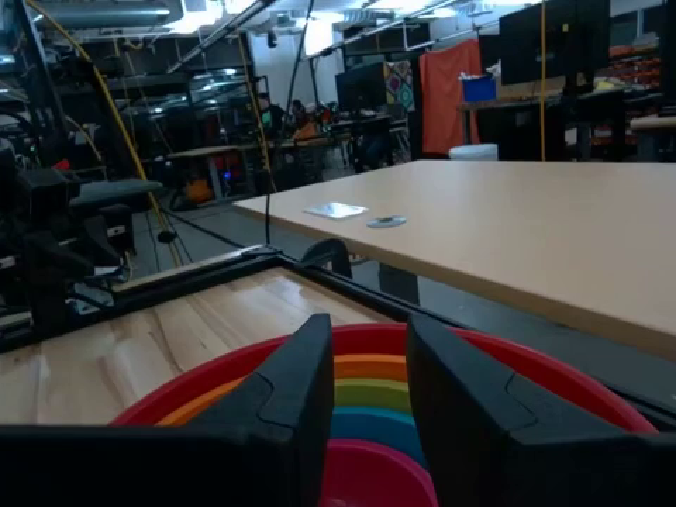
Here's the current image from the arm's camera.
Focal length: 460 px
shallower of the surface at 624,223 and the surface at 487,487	the surface at 487,487
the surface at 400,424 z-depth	26.0 centimeters
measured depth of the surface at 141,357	56.0 centimeters
